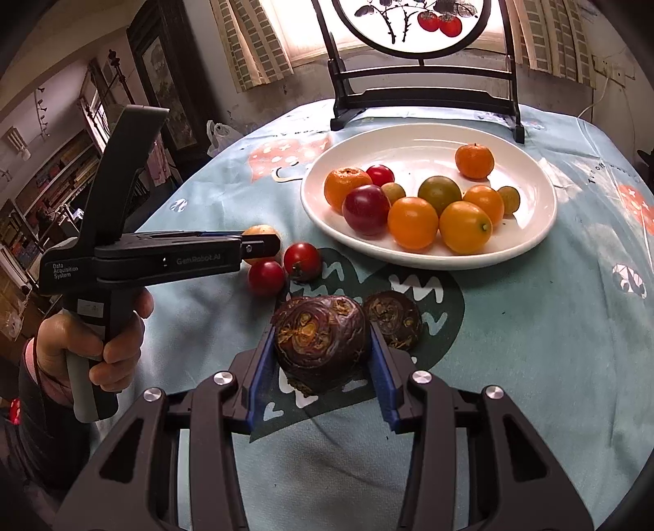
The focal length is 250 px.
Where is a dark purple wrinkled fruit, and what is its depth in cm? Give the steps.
Pixel: (321, 334)
Edges: (276, 349), (368, 340)
Size in the image = sqrt((368 - 276)^2 + (349 - 340)^2) = 92 px
Actual size: about 4.1 cm
Distance = focal length * actual size / size in the image = 250 * 4.1 / 92 = 11.1 cm
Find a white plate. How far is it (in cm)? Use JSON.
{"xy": [419, 152], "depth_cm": 28.4}
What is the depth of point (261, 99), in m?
1.175
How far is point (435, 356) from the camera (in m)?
0.136
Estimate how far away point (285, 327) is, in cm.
11.0
